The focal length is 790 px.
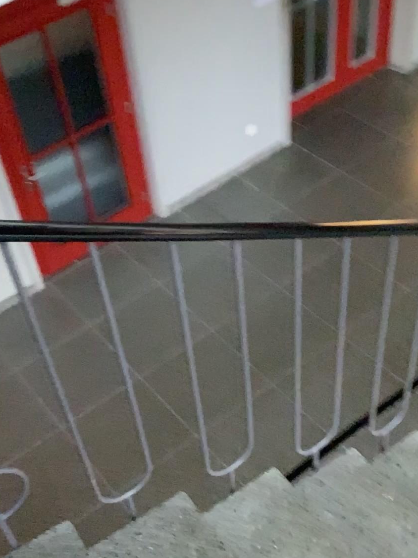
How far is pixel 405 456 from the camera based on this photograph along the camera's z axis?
2.50 metres

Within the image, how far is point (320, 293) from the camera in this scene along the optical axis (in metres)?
1.82

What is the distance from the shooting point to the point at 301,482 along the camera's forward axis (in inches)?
86.4

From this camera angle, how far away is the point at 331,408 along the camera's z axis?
2076 mm

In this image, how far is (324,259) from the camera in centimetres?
176

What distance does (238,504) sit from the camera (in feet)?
6.70

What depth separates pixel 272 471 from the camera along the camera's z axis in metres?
2.10
